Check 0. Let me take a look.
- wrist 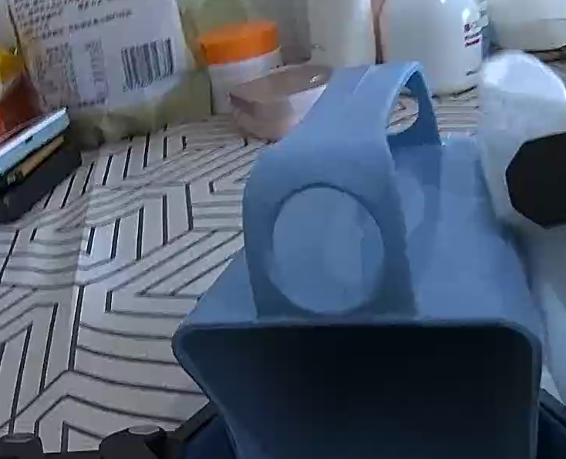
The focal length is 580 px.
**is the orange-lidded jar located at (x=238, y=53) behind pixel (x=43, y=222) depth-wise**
yes

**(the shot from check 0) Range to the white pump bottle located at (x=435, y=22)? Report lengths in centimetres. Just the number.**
37.5

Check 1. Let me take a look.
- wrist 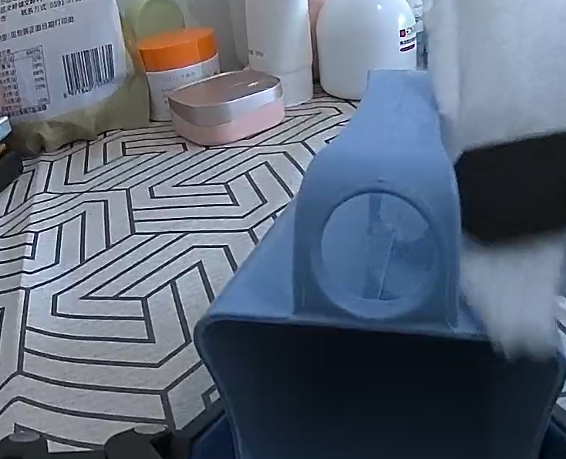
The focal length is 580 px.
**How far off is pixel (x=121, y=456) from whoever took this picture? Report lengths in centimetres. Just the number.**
8.6

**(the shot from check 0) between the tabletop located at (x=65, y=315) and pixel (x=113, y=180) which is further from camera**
pixel (x=113, y=180)

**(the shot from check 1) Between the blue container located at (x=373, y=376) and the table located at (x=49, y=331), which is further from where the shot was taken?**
table

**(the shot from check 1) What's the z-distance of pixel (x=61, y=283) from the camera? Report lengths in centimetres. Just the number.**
25.4

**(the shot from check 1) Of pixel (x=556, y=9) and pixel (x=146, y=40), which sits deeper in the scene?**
pixel (x=146, y=40)

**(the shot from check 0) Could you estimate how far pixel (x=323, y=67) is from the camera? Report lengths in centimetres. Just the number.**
40.2

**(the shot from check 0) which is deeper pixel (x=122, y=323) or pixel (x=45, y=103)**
pixel (x=45, y=103)

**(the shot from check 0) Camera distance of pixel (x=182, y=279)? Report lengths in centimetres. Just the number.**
25.1

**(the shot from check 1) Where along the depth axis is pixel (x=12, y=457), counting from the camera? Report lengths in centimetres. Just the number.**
8.2

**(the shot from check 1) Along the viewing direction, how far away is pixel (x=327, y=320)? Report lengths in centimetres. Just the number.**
9.5

